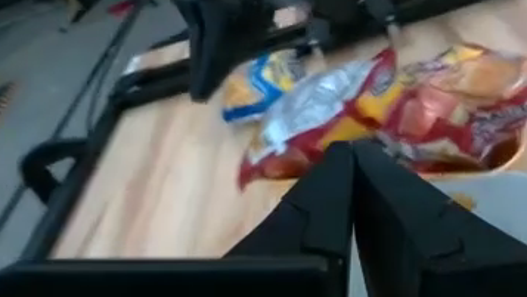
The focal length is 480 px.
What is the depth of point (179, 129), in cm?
65.1
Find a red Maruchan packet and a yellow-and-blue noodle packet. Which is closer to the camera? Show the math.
Red Maruchan packet: pixel (474, 90), depth ≈ 32.0 cm
Yellow-and-blue noodle packet: pixel (272, 74), depth ≈ 59.8 cm
Depths: 32.0 < 59.8
Answer: red Maruchan packet
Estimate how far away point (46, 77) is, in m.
3.667
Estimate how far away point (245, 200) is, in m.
0.490
